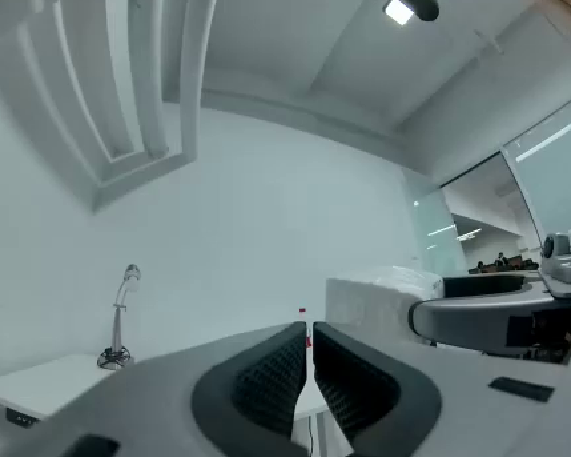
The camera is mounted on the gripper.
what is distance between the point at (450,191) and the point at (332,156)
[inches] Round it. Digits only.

102

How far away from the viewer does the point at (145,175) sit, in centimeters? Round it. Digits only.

109

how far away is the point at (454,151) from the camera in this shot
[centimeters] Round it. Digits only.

205

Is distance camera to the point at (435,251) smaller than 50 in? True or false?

False

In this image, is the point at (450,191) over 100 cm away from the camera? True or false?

True

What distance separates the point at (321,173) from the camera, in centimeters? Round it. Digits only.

155

